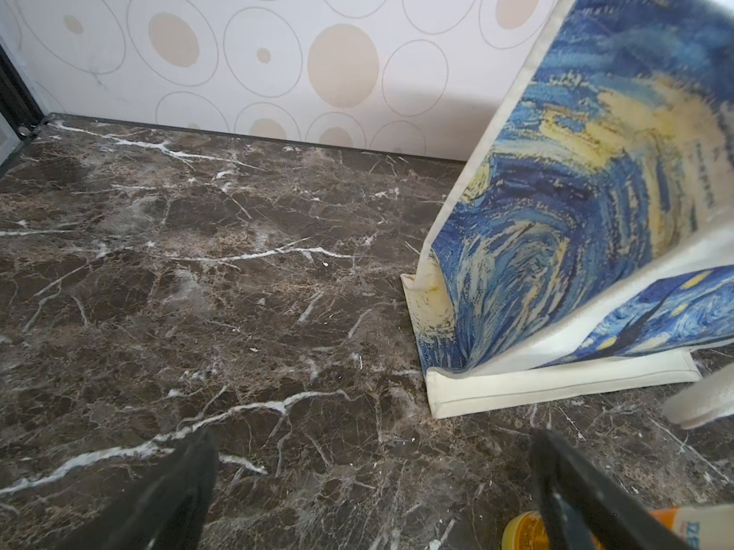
[request] How much farther forward along the gripper's pointing direction is the bag at <559, 208> than the fingertips in inches? Tell me briefly.
[reply] That'd be 4.6 inches.
[request] Please state the horizontal and vertical adjustment that aligns the gripper's axis with the bag at <559, 208>. In inches, please. Reply in plain English.
[reply] 4.3 inches to the right and 1.4 inches up to line up with the bag at <559, 208>.
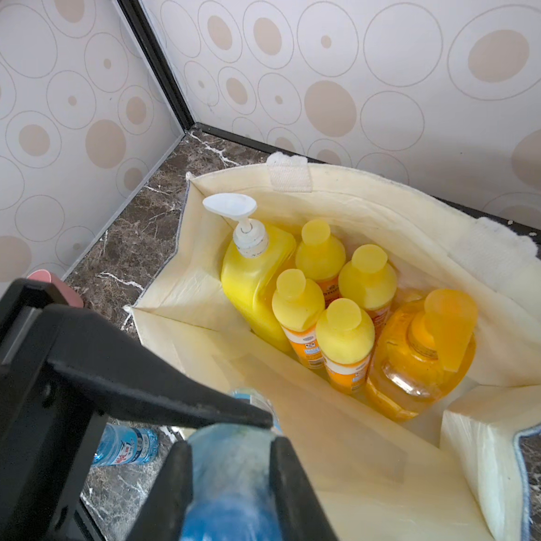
[request] How much farther forward along the gripper's pointing direction is the amber bottle at <414, 358> than the fingertips in inches? Tell me briefly.
[reply] That'd be 6.1 inches.
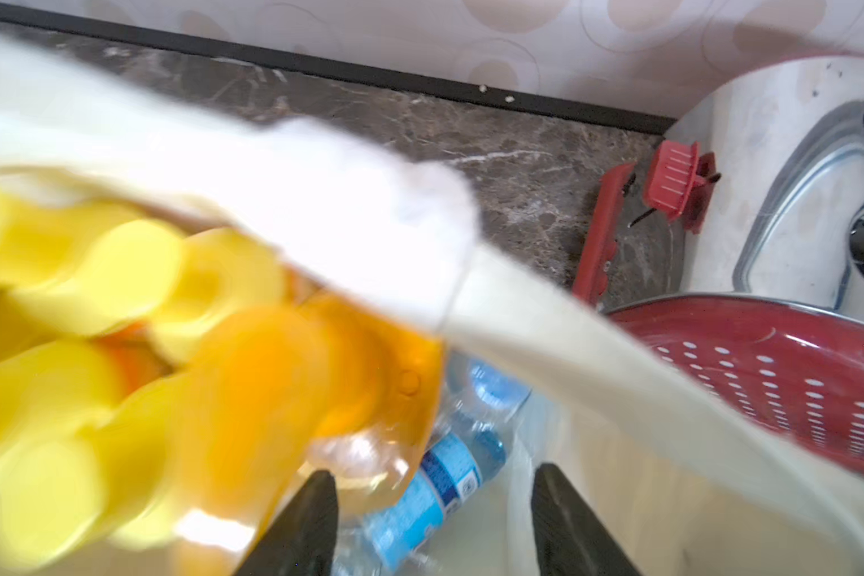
[request] How much farther forward along the gripper's pointing direction is the red dotted toaster at <831, 392> than the fingertips in inches? Tell me briefly.
[reply] That'd be 3.0 inches.
